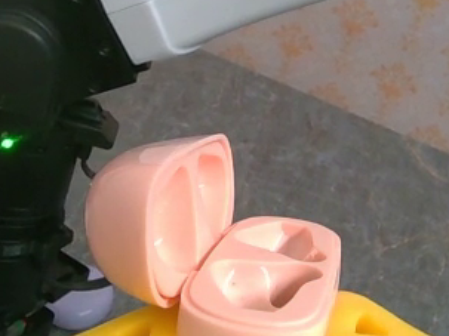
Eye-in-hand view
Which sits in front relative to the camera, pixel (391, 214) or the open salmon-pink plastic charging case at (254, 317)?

The open salmon-pink plastic charging case at (254, 317)

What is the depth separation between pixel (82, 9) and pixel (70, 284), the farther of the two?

12.7 cm

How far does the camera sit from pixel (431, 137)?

73.7 cm

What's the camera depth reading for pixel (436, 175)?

64.0 cm

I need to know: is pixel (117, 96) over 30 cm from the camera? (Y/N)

Y

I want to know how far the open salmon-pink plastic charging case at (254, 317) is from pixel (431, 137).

71.5 cm

